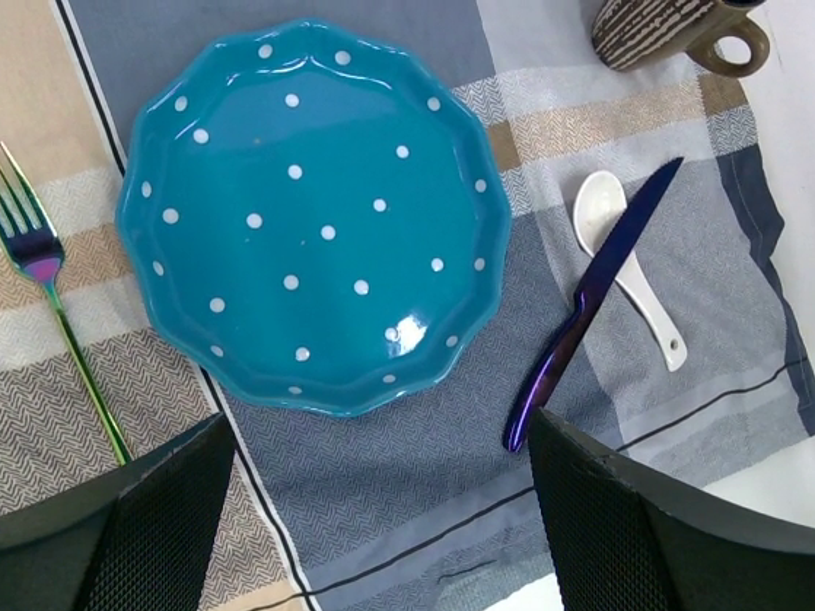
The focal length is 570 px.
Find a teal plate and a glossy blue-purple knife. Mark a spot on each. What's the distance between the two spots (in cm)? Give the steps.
Teal plate: pixel (314, 218), depth ≈ 30.0 cm
Glossy blue-purple knife: pixel (608, 261), depth ≈ 35.4 cm
Offset in the image plane ≈ 17.7 cm
Depth offset = 35.4 - 30.0 = 5.4 cm
Total distance = sqrt(offset in the image plane^2 + depth offset^2) = sqrt(17.7^2 + 5.4^2) = 18.5 cm
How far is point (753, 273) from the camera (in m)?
0.390
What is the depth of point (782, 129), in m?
0.409
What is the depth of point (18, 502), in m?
0.252
